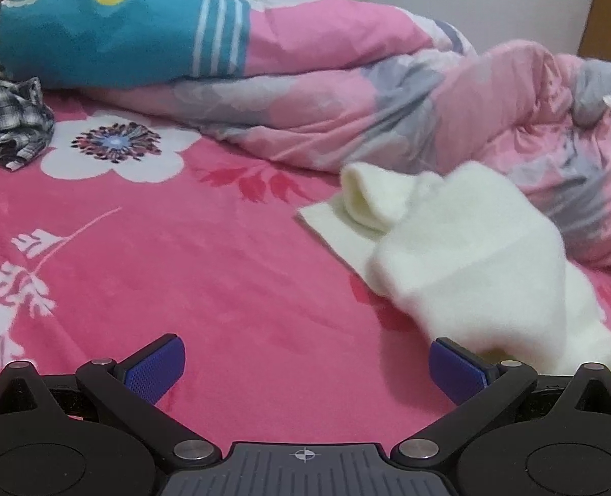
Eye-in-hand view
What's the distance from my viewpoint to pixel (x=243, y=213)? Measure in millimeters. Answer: 374
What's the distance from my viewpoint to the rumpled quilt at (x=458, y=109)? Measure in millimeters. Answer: 514
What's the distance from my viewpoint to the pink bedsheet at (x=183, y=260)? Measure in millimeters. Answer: 277
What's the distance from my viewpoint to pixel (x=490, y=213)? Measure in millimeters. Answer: 325
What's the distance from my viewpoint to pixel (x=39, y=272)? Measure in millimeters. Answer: 213
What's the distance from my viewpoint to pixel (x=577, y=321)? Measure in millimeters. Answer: 284
